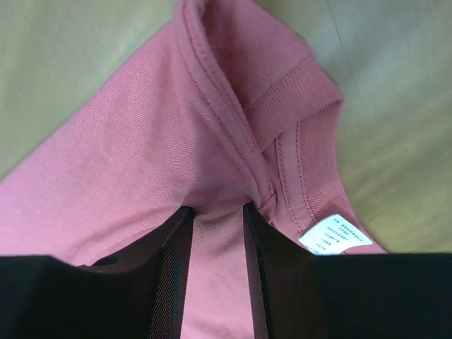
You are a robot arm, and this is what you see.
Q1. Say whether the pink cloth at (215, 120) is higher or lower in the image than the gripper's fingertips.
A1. higher

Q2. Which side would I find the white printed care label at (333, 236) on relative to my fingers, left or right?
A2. right

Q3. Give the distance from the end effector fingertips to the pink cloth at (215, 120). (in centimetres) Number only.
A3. 5

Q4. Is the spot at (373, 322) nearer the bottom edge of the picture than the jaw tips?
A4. yes

